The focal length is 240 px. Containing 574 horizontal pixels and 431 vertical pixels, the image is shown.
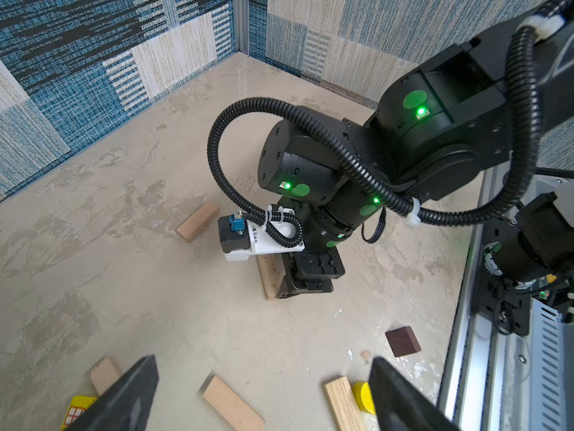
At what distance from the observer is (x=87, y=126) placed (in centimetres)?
47.2

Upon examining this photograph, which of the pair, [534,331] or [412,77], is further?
[534,331]

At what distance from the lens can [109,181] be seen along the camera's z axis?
1.393 feet

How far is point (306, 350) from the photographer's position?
1.098ft

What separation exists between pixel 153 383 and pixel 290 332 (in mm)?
276

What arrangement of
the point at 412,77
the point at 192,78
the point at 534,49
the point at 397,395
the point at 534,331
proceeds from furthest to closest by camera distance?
1. the point at 192,78
2. the point at 534,331
3. the point at 412,77
4. the point at 534,49
5. the point at 397,395

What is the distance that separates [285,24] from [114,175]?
577 mm

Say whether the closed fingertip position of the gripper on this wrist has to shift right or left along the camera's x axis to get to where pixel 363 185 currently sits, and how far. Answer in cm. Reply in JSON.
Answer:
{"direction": "right", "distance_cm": 6.5}

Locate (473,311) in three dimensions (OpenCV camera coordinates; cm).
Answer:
(27.7, 13.3, 39.8)

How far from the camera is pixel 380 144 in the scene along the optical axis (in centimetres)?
21.4

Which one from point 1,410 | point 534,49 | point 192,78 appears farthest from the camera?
point 192,78

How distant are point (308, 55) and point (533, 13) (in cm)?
62.1

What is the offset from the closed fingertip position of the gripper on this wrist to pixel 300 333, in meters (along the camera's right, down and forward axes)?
(0.026, 0.104, 0.249)

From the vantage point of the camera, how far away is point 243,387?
0.993 ft

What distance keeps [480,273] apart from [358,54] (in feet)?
1.710

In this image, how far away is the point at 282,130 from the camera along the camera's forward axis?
0.199 m

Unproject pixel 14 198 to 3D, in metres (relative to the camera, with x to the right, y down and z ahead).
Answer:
(-0.487, -0.028, 0.382)

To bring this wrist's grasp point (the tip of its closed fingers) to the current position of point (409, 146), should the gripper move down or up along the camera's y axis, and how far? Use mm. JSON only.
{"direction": "up", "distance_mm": 94}

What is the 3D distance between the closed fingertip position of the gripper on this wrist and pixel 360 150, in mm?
155

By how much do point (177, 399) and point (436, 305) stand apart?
0.380 m

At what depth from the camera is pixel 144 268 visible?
1.169ft

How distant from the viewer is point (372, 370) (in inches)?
3.77

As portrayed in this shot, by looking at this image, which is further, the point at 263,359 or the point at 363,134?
the point at 263,359

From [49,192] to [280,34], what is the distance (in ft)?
2.199

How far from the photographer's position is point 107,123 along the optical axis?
0.505 meters

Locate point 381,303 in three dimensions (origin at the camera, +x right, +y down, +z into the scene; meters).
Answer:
(0.139, 0.122, 0.382)

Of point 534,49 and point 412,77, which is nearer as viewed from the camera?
point 534,49
